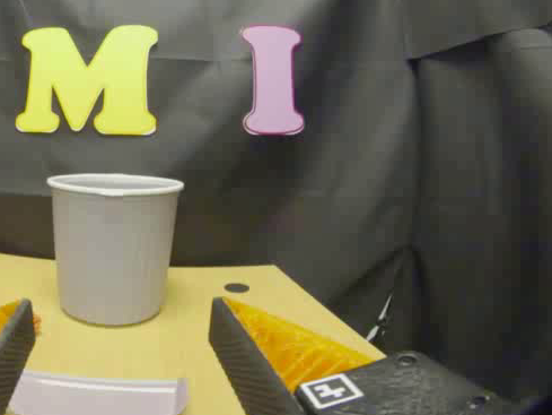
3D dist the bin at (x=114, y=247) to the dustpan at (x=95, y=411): 25.6 centimeters
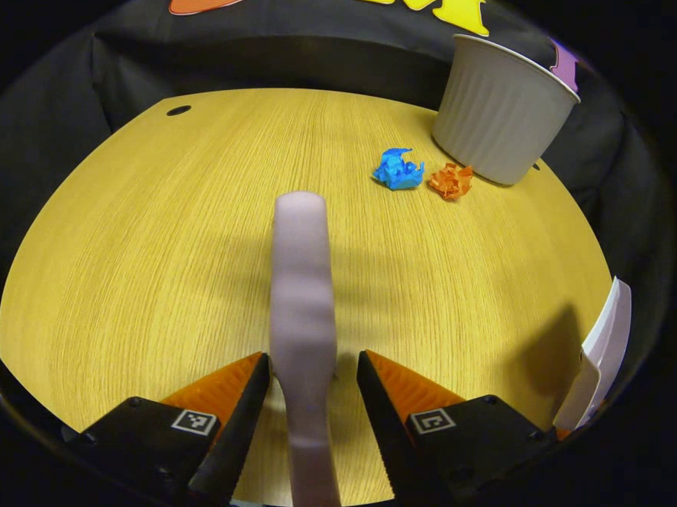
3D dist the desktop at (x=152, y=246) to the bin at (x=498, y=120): 35.0 centimeters
